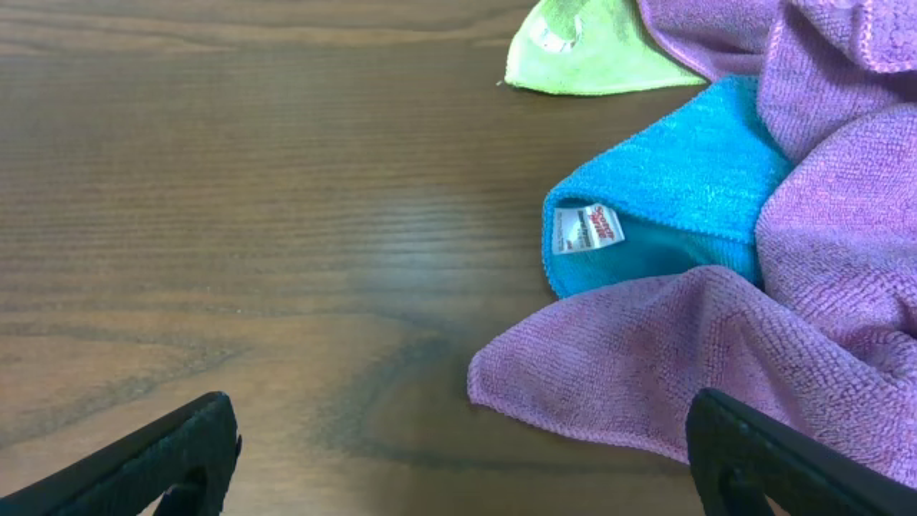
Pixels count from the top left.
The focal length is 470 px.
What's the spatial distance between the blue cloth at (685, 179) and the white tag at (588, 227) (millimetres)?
Approximately 47 mm.
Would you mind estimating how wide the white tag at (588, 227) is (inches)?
About 0.7 in across.
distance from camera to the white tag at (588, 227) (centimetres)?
The white tag at (588, 227) sits about 20.2 cm away.
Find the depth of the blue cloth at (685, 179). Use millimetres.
About 201 mm from the camera.
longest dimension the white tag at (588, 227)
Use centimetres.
My estimate is 2.8 cm.
